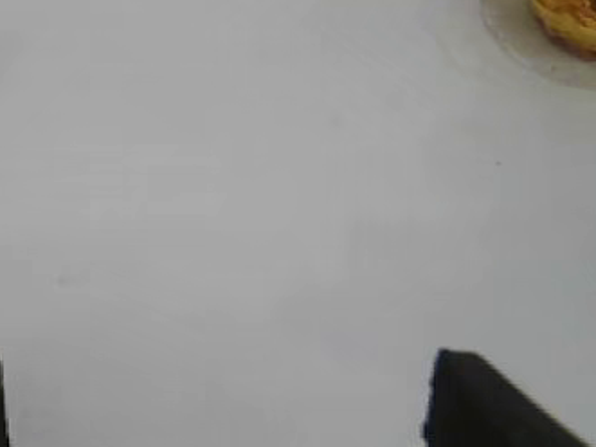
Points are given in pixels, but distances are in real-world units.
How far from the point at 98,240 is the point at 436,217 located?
0.507 ft

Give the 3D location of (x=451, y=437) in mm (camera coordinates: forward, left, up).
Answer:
(115, -18, -26)

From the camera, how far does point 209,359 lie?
1.270 feet

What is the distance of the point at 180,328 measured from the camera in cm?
39.5

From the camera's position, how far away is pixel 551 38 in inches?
19.52

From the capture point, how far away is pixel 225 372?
384 mm

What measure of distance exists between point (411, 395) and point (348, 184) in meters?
0.11

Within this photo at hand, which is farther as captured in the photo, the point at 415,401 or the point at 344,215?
the point at 344,215

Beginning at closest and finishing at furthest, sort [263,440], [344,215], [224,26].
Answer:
[263,440], [344,215], [224,26]

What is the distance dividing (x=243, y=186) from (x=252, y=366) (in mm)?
93

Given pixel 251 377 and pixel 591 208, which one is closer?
pixel 251 377

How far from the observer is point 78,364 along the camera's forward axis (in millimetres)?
384

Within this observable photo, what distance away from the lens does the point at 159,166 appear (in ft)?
1.46

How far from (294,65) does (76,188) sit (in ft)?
0.43

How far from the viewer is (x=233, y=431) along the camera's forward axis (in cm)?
37.0

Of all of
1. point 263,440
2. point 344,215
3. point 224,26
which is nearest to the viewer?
point 263,440

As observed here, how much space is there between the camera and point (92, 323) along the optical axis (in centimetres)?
39.5

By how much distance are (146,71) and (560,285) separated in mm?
228

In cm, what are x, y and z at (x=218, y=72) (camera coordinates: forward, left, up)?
(47.9, 4.1, 7.8)

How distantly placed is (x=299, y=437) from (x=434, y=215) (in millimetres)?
123

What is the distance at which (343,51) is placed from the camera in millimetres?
489

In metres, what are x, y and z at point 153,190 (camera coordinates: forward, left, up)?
(0.436, 0.068, 0.016)

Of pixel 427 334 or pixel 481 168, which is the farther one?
pixel 481 168
